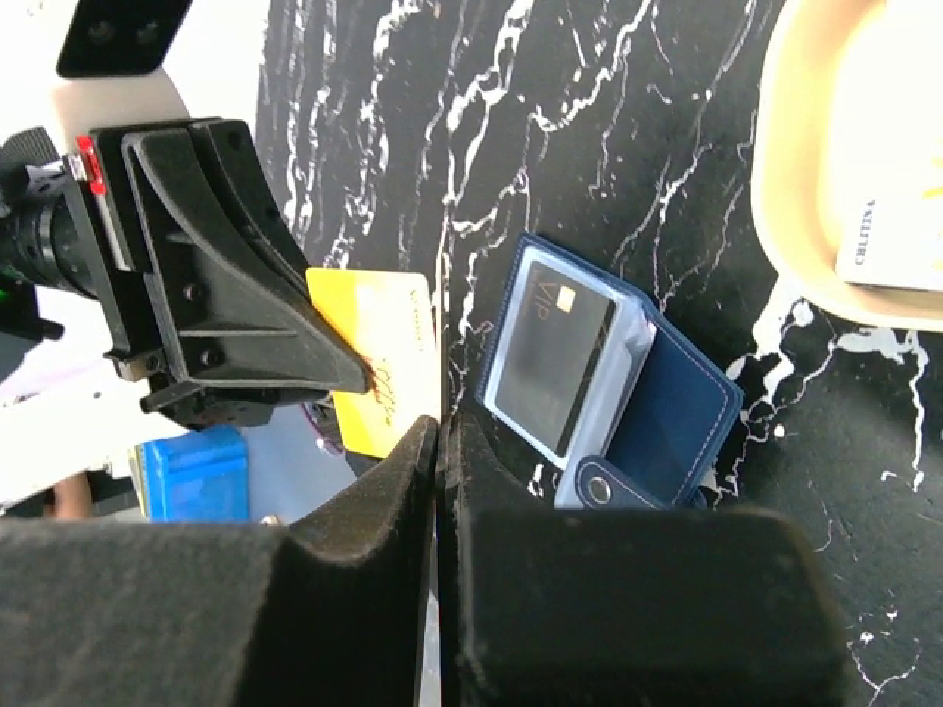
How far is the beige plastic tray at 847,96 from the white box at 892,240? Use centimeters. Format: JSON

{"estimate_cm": 4.5}

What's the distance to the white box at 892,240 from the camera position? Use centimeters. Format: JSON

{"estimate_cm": 15.6}

